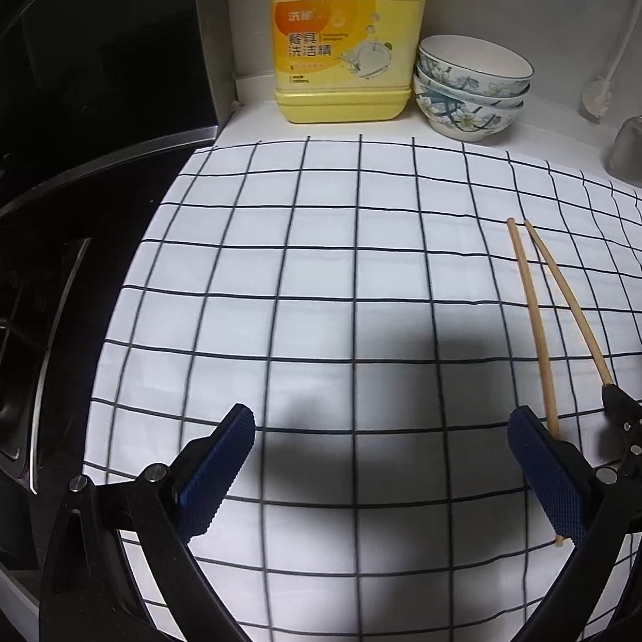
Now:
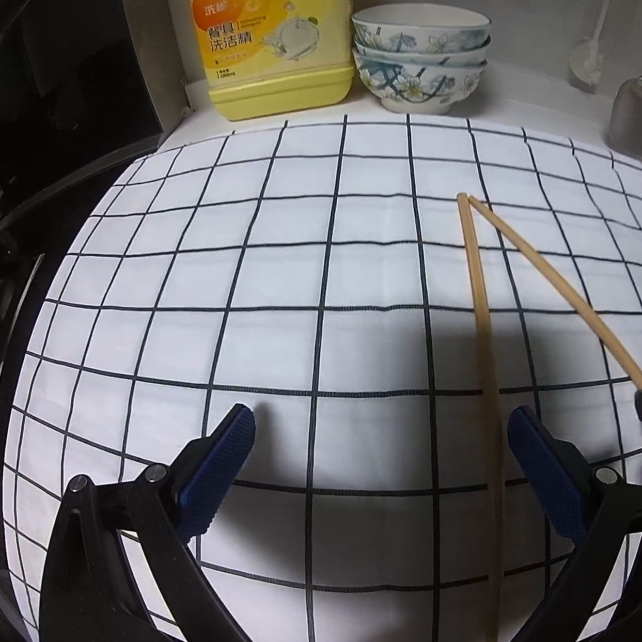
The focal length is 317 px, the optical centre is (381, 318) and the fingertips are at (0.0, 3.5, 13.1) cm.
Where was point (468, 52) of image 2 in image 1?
[514, 97]
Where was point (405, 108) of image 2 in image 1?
[454, 133]
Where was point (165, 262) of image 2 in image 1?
[271, 255]
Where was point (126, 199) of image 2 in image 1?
[204, 190]
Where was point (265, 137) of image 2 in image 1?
[343, 149]
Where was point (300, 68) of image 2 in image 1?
[369, 86]
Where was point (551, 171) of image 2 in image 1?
[567, 200]
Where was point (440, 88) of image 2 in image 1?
[488, 123]
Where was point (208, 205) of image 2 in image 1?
[301, 206]
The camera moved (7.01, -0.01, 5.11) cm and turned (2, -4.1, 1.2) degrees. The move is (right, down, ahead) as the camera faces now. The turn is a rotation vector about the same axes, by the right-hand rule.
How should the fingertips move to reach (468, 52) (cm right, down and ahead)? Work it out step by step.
In image 1: (514, 97)
Lens distortion: too large to triangulate
Depth ~ 17.1 cm
Right of the camera ~ 6.6 cm
Down from the camera ~ -20.2 cm
From the fingertips = (right, down, depth) - fingertips = (6.6, -20.2, 17.1) - (0.0, 3.5, 13.1) = (6.6, -23.7, 4.0) cm
Between the fingers? no
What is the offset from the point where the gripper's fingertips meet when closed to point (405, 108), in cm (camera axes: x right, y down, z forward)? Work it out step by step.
In image 1: (454, 133)
Lens distortion: too large to triangulate
Depth ~ 22.9 cm
Right of the camera ~ 2.0 cm
Down from the camera ~ -18.1 cm
From the fingertips = (right, down, depth) - fingertips = (2.0, -18.1, 22.9) - (0.0, 3.5, 13.1) = (2.0, -21.6, 9.8) cm
Between the fingers? no
